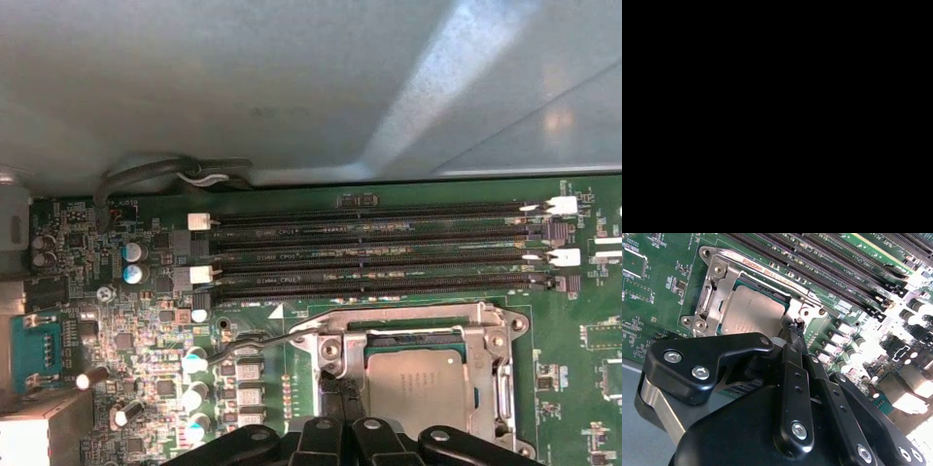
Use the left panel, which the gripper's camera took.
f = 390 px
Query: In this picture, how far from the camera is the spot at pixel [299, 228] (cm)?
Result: 16.3 centimetres.
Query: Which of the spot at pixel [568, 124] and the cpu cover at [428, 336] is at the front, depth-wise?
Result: The spot at pixel [568, 124].
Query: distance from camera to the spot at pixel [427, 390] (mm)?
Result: 156 millimetres.
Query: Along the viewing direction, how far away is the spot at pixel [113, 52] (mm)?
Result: 61 millimetres.
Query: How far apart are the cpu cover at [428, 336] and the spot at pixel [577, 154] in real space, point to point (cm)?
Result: 8.7 centimetres.
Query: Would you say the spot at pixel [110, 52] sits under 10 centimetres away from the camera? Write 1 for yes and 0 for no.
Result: 1
